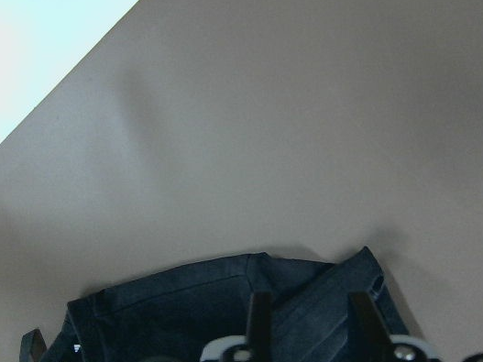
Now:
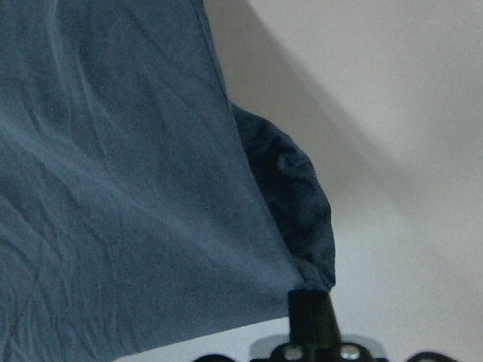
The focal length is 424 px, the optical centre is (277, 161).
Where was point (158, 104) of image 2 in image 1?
out of view
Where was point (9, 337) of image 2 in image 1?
out of view
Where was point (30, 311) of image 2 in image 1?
out of view
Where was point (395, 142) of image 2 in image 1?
out of view
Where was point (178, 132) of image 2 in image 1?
out of view
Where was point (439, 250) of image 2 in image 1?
out of view
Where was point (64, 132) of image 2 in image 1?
out of view
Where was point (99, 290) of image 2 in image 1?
out of view
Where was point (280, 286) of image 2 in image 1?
out of view
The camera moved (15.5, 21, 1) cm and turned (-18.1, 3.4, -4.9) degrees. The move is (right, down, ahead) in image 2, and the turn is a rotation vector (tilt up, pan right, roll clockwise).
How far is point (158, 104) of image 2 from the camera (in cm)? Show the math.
In image 1: out of view, so can't triangulate
Depth ≈ 19.6 cm
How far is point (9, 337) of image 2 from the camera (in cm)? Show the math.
In image 1: out of view, so can't triangulate
Depth ≈ 24.8 cm
